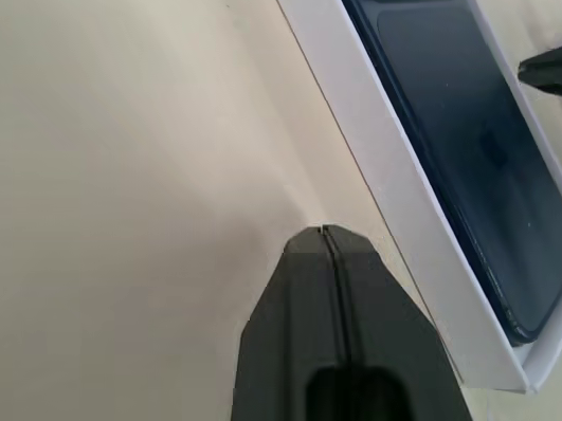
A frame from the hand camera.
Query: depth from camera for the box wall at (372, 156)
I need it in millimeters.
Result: 125 millimeters or so.
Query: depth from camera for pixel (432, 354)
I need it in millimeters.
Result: 61 millimeters or so.
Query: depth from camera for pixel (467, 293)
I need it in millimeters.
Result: 117 millimeters or so.
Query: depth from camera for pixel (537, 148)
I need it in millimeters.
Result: 167 millimeters or so.
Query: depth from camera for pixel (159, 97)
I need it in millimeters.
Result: 99 millimeters or so.
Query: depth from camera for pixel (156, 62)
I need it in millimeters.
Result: 101 millimeters or so.
